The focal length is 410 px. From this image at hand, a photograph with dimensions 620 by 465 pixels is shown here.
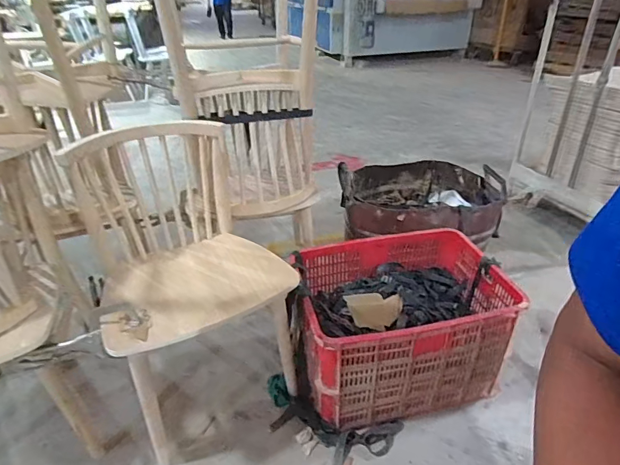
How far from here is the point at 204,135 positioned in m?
1.158

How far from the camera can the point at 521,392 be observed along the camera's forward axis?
1.281m

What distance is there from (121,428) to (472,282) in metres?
1.177

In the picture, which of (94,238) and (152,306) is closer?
(152,306)

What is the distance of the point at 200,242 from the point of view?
1.281 meters

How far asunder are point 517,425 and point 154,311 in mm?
1070

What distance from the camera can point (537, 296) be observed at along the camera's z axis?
5.668 ft

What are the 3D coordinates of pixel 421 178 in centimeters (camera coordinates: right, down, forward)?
(51.9, -25.3, 190.0)

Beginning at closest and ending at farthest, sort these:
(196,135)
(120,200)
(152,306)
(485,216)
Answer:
(152,306) → (196,135) → (120,200) → (485,216)

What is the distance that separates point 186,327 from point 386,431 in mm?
662

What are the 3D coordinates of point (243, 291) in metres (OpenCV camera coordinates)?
(-0.166, 0.149, 1.029)

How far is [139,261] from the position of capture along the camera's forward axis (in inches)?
46.94

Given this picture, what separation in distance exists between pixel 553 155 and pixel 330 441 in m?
1.752

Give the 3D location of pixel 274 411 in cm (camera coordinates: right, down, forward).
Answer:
(-10.6, 53.5, 122.4)

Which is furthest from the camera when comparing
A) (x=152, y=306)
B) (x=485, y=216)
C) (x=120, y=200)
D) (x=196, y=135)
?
(x=485, y=216)

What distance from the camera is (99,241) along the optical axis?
1.182 metres

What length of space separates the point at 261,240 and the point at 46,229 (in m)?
1.003

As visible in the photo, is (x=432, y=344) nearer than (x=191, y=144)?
Yes

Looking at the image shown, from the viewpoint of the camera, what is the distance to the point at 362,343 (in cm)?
101.3

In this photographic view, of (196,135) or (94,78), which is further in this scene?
(94,78)

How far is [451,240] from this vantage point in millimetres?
1436

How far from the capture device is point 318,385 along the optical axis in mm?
1126

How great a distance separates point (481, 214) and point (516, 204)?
3.103 feet
